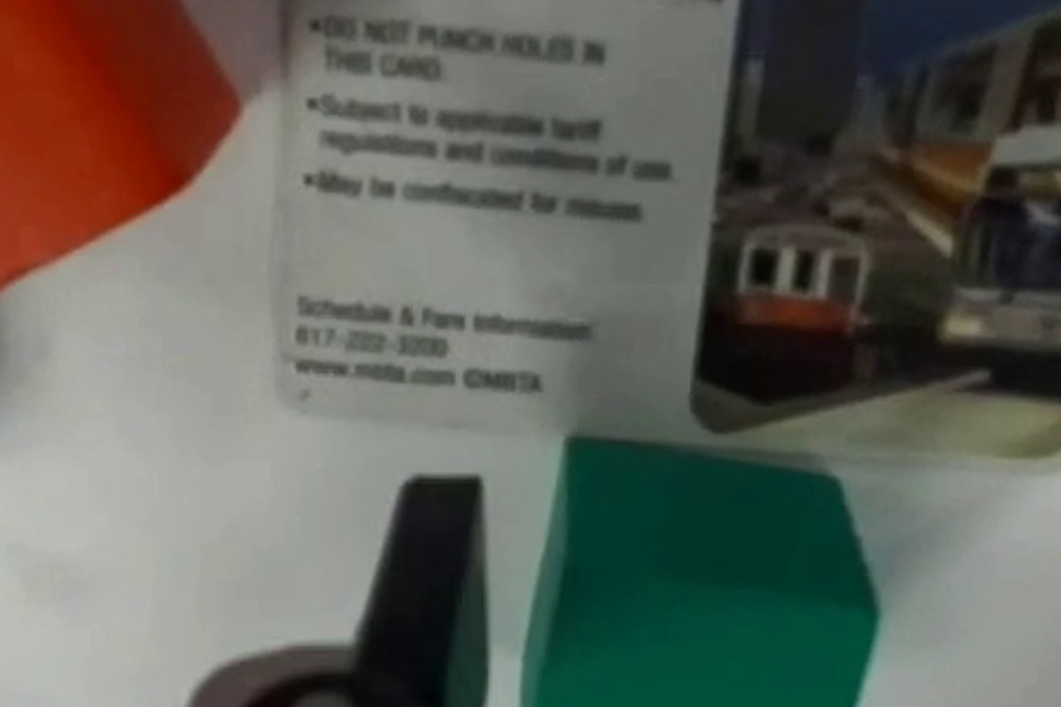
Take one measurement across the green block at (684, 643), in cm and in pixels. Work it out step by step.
Actual span ~ 3.1 cm
Opposite edges: (533, 617), (861, 675)
Span in pixels = sqrt((861 - 533)**2 + (675 - 617)**2) = 333 px
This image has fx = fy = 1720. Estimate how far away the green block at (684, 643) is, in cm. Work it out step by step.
Depth = focal length * actual span / span in pixels = 1720 * 3.1 / 333 = 16.0 cm
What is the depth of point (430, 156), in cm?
16.8
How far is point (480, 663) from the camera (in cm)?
15.3
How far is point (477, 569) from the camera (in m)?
0.146
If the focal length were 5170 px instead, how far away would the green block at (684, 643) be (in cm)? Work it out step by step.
Depth = focal length * actual span / span in pixels = 5170 * 3.1 / 333 = 48.1 cm
